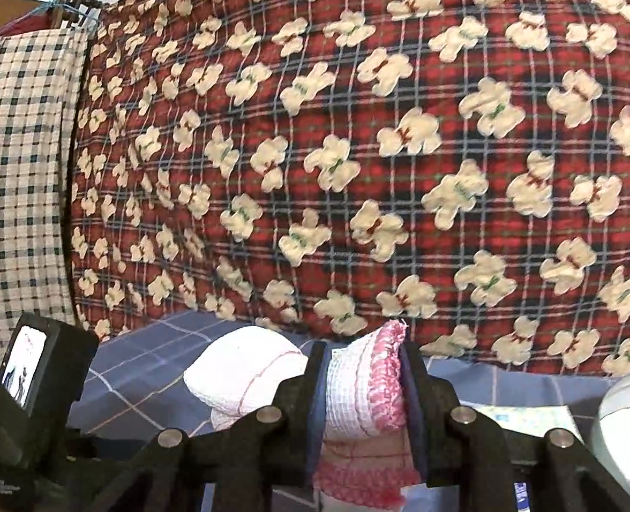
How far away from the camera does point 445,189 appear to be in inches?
13.97

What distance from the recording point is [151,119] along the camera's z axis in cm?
55.7

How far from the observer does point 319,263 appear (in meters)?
0.448

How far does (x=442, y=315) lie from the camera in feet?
1.294

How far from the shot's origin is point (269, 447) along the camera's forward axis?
6.7cm

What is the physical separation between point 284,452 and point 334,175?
14.71 inches

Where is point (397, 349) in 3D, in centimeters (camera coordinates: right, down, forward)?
(2.8, 3.2, 10.8)

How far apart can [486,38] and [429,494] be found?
49.0cm

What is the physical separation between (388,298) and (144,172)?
52.7 cm

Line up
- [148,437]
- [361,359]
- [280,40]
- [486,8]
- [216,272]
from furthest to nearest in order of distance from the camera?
[216,272] → [280,40] → [486,8] → [148,437] → [361,359]

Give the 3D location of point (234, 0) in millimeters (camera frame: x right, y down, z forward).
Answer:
(-162, -452, 445)

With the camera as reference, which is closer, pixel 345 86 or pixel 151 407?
pixel 151 407

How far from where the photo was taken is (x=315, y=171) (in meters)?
0.418

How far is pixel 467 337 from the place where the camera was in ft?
1.279

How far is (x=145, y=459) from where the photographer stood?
2.26 inches

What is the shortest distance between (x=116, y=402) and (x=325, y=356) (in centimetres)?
33.3

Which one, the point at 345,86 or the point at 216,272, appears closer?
the point at 345,86
